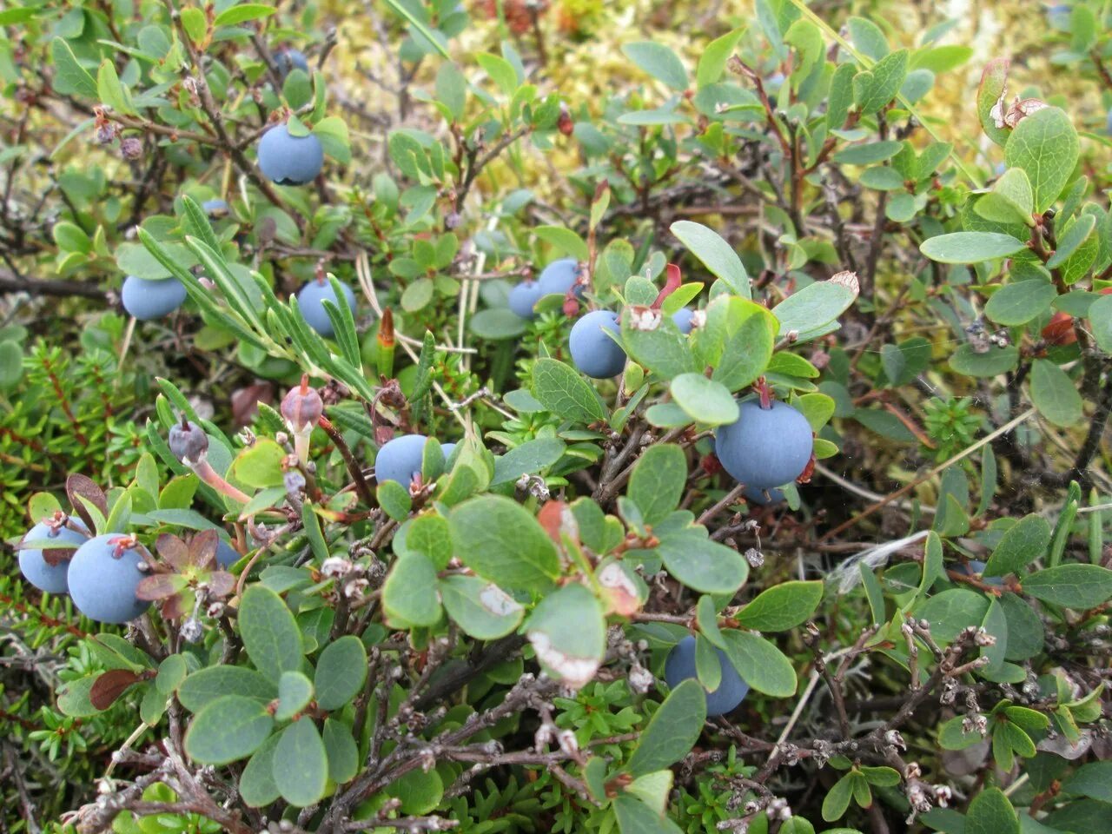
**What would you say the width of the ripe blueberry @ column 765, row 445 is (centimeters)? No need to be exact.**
Close to 1 cm.

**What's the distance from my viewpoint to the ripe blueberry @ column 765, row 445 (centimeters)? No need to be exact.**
That's 12 cm.

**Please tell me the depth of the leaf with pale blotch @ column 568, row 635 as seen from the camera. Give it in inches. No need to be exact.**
4 in from the camera.

